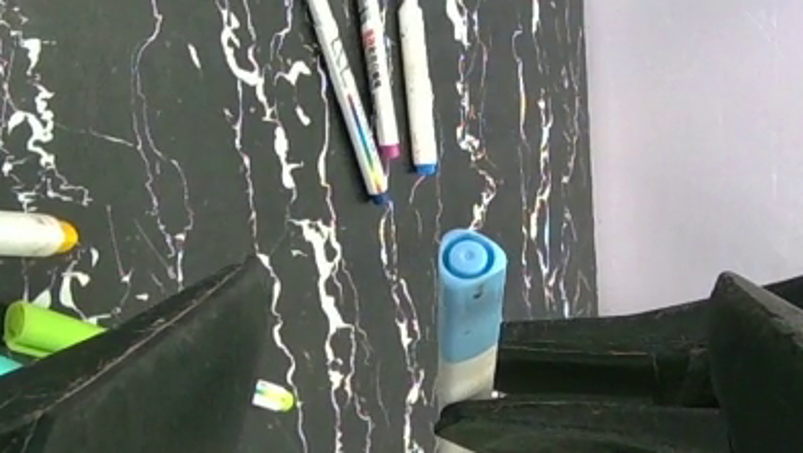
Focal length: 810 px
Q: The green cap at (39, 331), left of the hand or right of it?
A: left
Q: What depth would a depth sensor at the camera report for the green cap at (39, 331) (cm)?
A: ~24.5 centimetres
